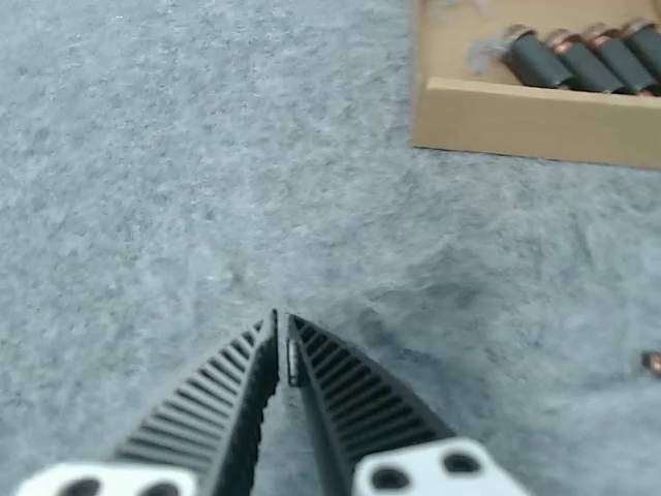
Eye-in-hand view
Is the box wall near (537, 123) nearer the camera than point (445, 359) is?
No.
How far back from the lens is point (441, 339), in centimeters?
About 17.1 centimeters.
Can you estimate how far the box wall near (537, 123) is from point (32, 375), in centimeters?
About 22.1 centimeters.
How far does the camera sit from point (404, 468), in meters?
About 0.073 meters.
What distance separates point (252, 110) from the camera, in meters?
About 0.227 meters.
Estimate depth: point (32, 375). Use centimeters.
About 17.3 centimeters.
